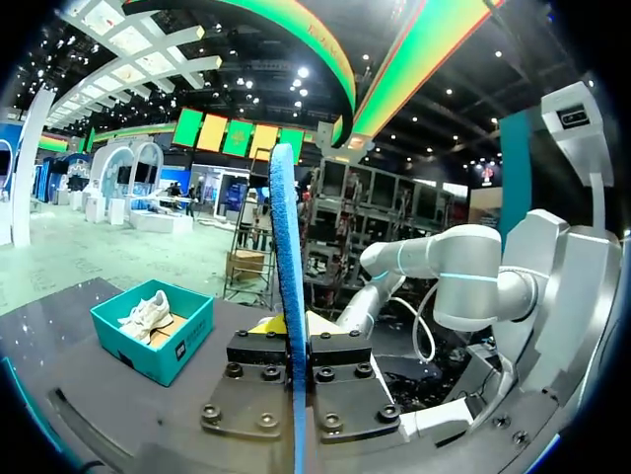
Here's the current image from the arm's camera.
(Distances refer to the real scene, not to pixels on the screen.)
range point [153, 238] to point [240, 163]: 3.8 m
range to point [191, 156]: 6.2 m
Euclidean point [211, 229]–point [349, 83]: 5.8 m
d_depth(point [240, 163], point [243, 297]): 3.9 m
